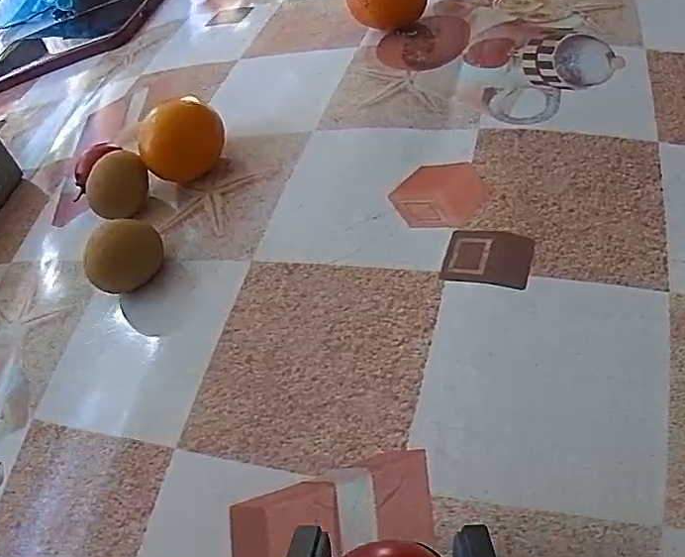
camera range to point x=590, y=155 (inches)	7.5
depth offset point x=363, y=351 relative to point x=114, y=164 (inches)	-2.3
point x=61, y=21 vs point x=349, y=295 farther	point x=61, y=21
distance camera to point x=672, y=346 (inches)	5.5
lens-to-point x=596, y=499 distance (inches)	4.8
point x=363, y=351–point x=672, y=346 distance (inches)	3.2
